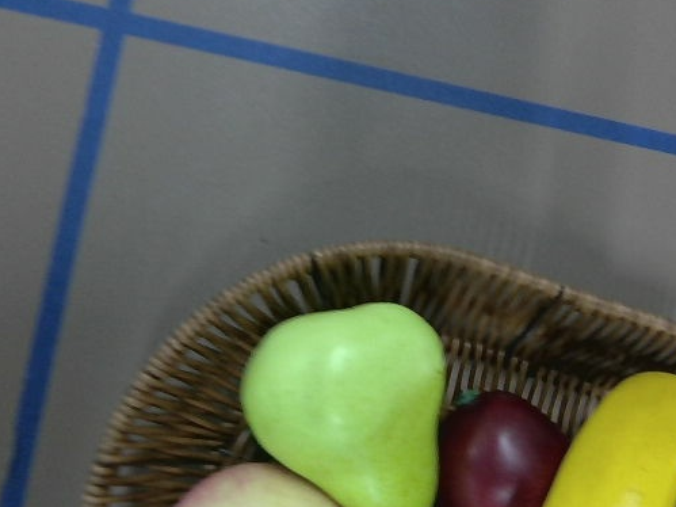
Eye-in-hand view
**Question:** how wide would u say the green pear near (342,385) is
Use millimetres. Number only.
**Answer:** 72

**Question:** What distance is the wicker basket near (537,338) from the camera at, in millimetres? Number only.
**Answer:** 280

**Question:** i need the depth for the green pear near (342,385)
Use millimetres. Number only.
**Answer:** 214

